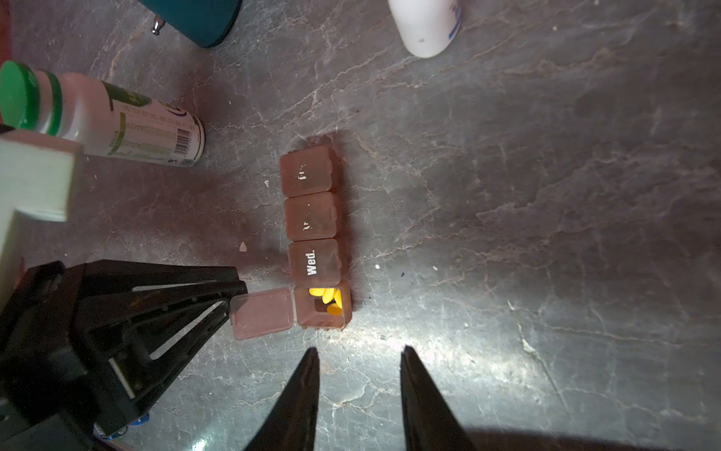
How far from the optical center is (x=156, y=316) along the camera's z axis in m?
0.133

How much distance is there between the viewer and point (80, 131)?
167 mm

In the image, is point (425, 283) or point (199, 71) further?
point (199, 71)

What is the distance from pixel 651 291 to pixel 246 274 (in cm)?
26.0

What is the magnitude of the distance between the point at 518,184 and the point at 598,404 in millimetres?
113

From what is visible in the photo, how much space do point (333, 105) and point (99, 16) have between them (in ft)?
1.174

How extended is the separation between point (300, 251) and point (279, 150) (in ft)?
0.275

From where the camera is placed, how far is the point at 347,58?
17.9 centimetres

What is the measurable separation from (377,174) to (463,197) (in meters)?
0.057

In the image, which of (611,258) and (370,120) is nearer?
(611,258)

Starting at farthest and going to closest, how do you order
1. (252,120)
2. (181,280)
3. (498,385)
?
(252,120), (181,280), (498,385)

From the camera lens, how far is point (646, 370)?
4.79 inches

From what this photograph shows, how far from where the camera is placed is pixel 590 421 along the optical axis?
131mm

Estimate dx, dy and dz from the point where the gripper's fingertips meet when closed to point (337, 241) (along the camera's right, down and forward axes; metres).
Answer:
(-0.011, -0.037, 0.071)

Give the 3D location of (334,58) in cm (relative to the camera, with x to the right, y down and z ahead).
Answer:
(-1.6, -10.9, 18.3)

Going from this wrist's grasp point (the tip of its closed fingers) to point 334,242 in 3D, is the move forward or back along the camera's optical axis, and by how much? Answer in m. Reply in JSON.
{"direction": "forward", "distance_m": 0.069}

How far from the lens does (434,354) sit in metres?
0.162

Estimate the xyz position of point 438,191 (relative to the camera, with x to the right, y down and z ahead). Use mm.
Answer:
(51, -16, 158)

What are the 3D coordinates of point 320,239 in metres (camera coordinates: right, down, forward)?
(-0.024, 0.012, 0.168)

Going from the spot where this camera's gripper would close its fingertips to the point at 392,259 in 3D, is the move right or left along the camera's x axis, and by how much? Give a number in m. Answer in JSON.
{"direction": "right", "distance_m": 0.025}

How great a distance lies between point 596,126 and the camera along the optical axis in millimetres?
126

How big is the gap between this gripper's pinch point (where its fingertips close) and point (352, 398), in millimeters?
117

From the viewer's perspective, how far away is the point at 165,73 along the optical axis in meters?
0.262

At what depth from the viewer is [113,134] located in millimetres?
180

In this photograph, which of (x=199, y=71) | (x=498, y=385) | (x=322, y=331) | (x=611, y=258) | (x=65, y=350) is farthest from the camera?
(x=199, y=71)

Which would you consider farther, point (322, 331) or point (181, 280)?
point (322, 331)

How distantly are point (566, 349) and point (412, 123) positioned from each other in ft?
0.480
